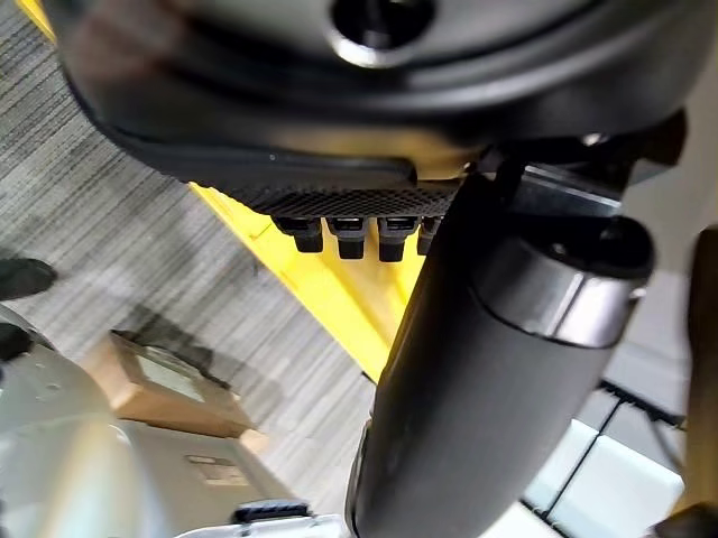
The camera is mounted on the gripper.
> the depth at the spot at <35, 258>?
21.8 in
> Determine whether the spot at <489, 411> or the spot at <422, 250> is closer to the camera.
The spot at <489, 411>
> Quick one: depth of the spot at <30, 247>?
21.4 in
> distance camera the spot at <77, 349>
24.9 in
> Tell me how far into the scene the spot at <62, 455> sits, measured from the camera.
9.6 in
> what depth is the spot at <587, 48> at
1.5 in
